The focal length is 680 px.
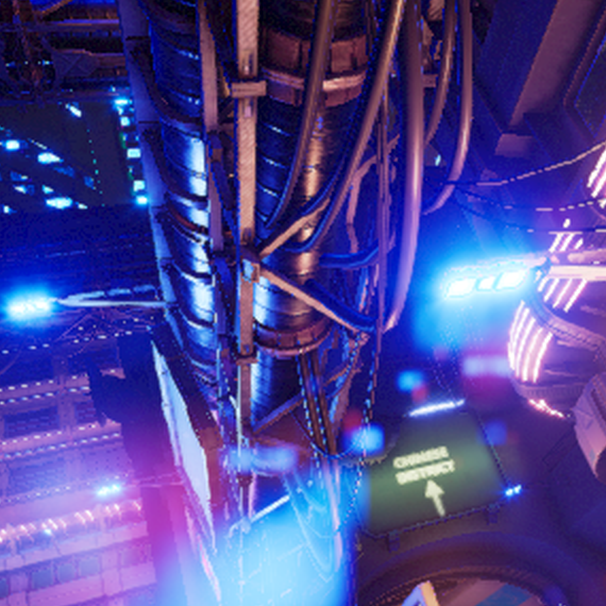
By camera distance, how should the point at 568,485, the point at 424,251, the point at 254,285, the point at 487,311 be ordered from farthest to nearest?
the point at 487,311 → the point at 568,485 → the point at 424,251 → the point at 254,285

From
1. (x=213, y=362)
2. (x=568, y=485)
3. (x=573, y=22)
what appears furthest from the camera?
(x=568, y=485)

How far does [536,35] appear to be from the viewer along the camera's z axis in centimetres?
926

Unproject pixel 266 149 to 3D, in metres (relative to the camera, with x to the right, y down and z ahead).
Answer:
(-0.37, -1.77, 8.66)

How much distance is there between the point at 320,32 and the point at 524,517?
29561mm

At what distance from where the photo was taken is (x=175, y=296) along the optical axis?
1510cm

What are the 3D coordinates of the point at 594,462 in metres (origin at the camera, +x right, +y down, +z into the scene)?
(4.14, 2.25, 8.99)

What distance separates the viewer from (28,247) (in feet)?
182

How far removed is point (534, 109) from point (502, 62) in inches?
32.6

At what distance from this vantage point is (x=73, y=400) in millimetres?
56116

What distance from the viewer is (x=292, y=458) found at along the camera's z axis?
15.3 m

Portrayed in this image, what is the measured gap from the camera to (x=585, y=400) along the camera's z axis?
838 cm

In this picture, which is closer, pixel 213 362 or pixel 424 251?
pixel 213 362

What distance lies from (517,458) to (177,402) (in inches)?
877

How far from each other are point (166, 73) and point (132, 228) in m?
48.4

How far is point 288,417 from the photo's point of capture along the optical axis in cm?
1372

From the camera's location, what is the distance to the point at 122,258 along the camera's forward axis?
58667 millimetres

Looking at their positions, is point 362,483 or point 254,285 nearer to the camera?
point 254,285

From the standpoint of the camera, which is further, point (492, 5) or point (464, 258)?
point (464, 258)

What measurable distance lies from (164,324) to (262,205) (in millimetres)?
5922

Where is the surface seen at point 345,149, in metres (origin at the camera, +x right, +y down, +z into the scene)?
(0.44, -1.39, 6.68)

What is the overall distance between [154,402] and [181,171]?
2275 cm

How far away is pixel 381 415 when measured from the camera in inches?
1027
